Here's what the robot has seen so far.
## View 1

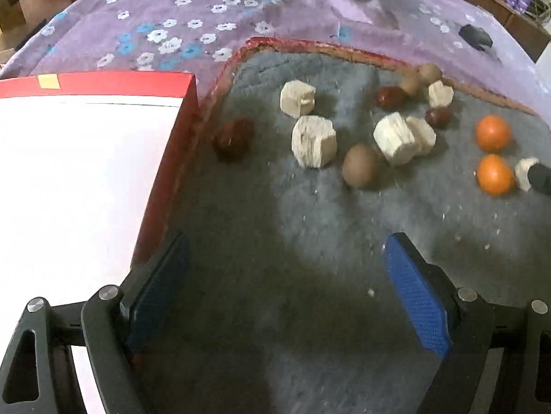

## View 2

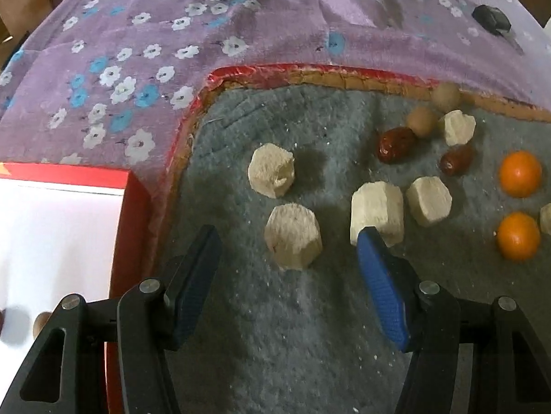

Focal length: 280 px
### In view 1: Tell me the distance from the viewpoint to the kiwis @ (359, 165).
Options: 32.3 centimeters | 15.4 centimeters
15.4 centimeters

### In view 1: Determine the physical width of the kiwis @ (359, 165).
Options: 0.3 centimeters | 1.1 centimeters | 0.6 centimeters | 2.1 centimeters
2.1 centimeters

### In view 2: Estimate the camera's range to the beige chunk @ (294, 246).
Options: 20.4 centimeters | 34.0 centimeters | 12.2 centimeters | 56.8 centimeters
12.2 centimeters

